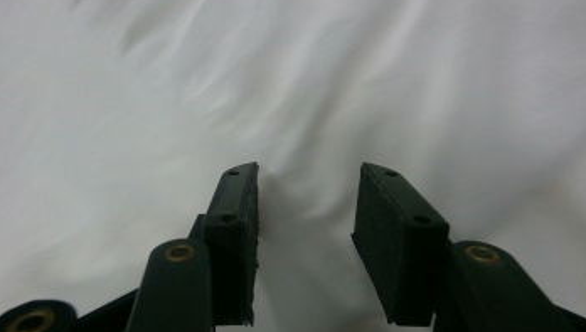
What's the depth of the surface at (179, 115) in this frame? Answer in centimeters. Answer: 18.1 cm.
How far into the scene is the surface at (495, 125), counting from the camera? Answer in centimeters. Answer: 14.7 cm.
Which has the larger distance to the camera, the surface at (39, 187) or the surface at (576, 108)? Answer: The surface at (39, 187).
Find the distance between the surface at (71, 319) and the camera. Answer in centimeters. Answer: 5.6 cm.
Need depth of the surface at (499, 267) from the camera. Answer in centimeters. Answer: 7.0 cm.
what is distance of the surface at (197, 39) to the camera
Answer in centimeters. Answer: 19.3 cm.
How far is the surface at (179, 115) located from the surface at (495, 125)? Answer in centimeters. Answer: 14.0 cm.
